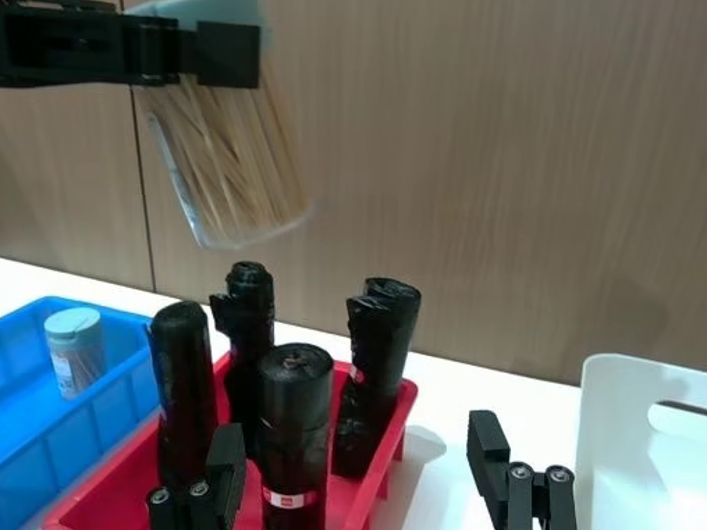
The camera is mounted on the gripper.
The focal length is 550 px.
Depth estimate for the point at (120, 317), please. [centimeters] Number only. 55.2
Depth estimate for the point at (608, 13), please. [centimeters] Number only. 46.5
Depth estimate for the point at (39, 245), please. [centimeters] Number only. 81.4
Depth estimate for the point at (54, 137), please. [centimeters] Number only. 72.9
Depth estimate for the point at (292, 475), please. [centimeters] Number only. 33.5
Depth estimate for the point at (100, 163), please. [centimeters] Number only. 71.9
